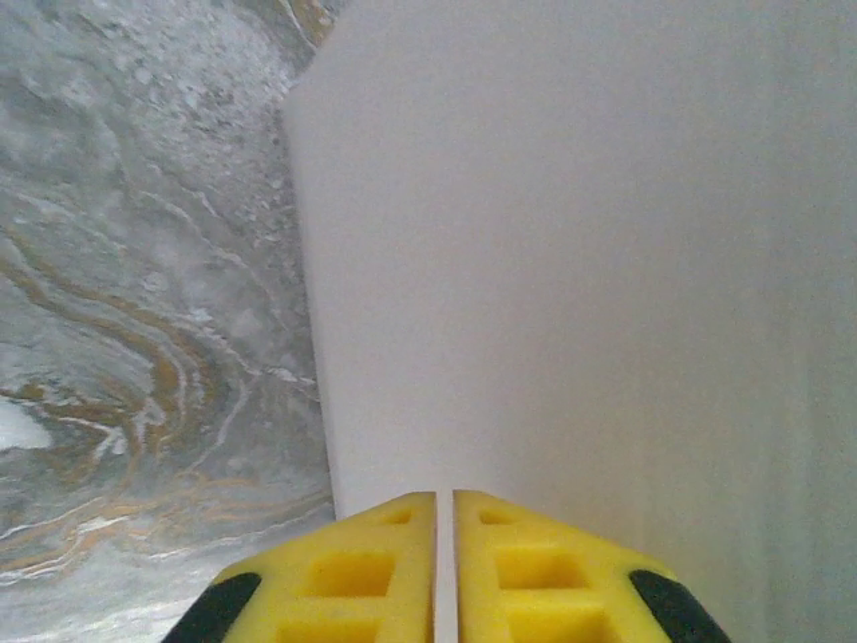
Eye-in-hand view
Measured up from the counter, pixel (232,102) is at 0 cm.
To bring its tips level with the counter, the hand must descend 10 cm.
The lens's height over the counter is 17 cm.
